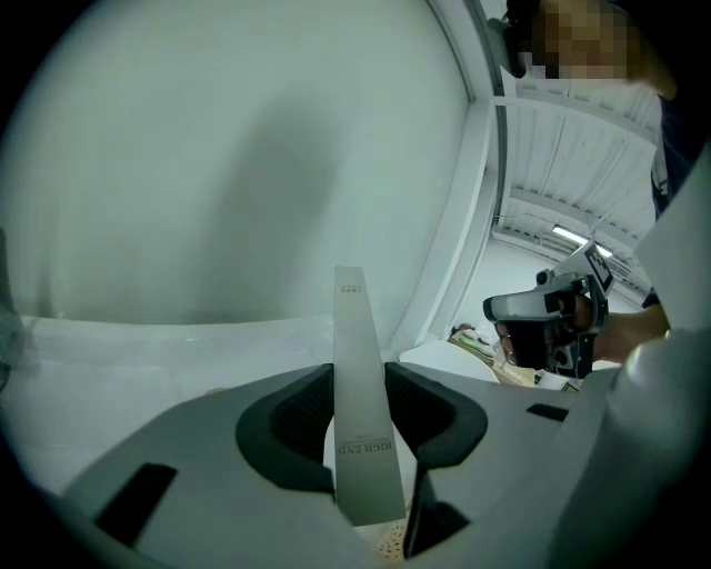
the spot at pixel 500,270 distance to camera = 316.2 centimeters
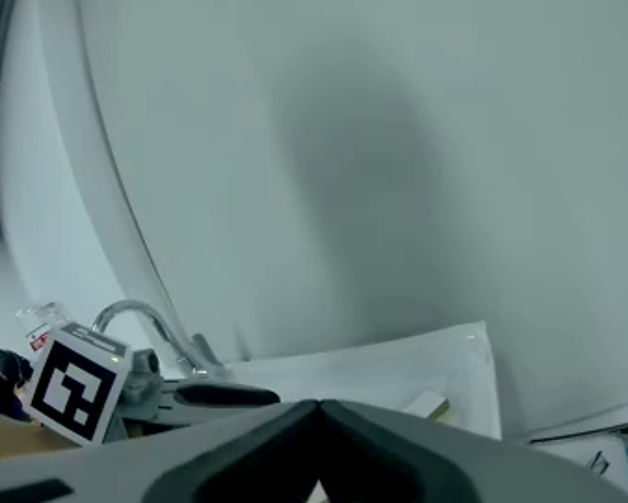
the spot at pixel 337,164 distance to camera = 45.4 centimeters
